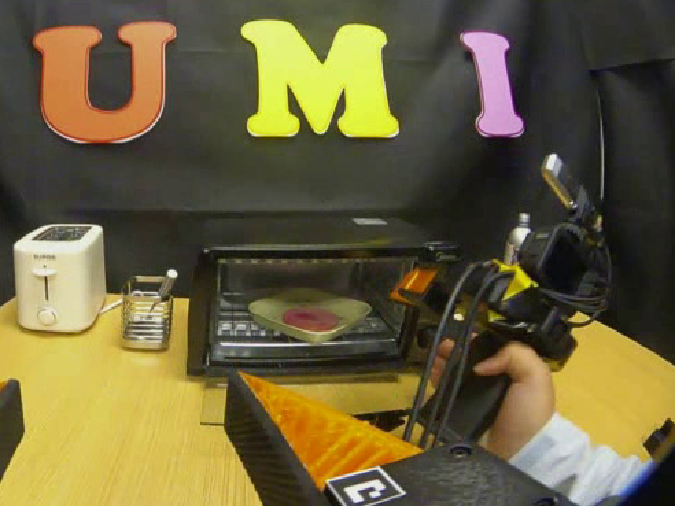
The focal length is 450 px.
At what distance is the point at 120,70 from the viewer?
72.0 centimetres

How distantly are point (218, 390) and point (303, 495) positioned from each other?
1.413ft

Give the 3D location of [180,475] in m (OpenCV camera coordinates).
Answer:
(-0.109, 0.226, 0.327)

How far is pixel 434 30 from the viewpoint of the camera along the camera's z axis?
0.932m

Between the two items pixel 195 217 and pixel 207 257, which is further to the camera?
pixel 195 217

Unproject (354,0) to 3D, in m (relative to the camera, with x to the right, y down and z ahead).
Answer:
(0.104, -0.630, 0.873)

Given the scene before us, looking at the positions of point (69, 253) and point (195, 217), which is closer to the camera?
point (69, 253)

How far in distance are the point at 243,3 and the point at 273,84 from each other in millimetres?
223

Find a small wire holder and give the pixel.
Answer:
(148, 313)

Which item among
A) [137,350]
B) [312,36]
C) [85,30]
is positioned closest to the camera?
[137,350]

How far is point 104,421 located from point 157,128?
24.90 inches

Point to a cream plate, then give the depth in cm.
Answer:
(309, 317), 58.2 cm

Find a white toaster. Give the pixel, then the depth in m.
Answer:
[61,279], 0.510 m

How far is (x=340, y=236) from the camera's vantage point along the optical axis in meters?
0.547

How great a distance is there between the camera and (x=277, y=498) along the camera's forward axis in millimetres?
102

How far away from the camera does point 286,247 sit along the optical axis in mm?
480

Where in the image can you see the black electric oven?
(306, 243)

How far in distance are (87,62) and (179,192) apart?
1.187 feet

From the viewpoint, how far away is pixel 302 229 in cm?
57.9

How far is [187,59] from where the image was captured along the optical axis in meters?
0.764

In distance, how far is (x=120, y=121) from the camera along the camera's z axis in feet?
2.412
